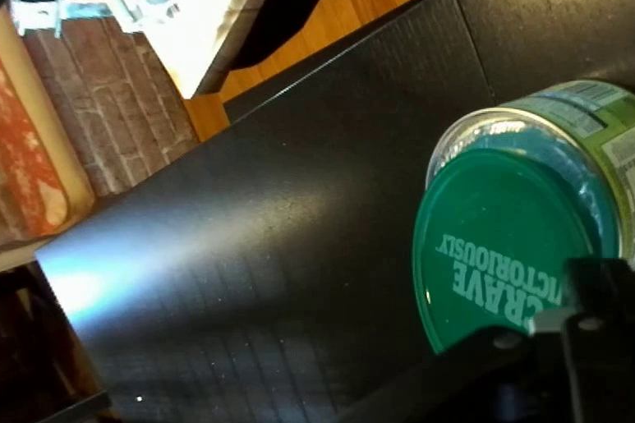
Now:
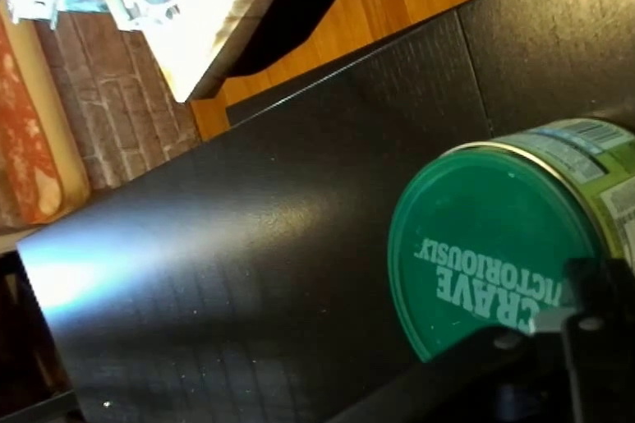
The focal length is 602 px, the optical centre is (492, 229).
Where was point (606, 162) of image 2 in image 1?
[604, 117]
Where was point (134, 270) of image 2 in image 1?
[156, 266]
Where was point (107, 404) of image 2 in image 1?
[139, 399]
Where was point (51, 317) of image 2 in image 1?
[76, 321]
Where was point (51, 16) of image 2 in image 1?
[55, 25]
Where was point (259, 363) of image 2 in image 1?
[287, 342]
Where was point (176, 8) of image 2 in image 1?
[176, 7]
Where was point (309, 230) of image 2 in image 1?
[326, 210]
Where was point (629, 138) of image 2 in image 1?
[624, 94]
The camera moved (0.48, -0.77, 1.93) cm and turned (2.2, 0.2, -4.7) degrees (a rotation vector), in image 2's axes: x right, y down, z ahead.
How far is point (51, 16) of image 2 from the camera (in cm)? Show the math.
Match in image 1: (55, 25)
Lens distortion: small
Without the rotation = (55, 25) rotated by (-2.2, -0.2, 4.7) degrees = (75, 15)
Disparity in x = 75 - 51 = 24 px
Pixels from centre = 75 - 492 = -417 px
Depth = (focal length * move right - pixels from centre * move ahead) / disparity = (602 * 0.48 - (-417) * 1.93) / 24 = (288.96 - (-804.81)) / 24 = 1093.77 / 24 = 45.6 cm
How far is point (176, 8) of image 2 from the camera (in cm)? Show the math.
Match in image 1: (176, 7)
Lens distortion: small
Without the rotation = (176, 7) rotated by (-2.2, -0.2, 4.7) degrees = (196, 8)
Disparity in x = 196 - 176 = 20 px
Pixels from centre = 196 - 492 = -296 px
Depth = (focal length * move right - pixels from centre * move ahead) / disparity = (602 * 0.48 - (-296) * 1.93) / 20 = (288.96 - (-571.28)) / 20 = 860.24 / 20 = 43.0 cm
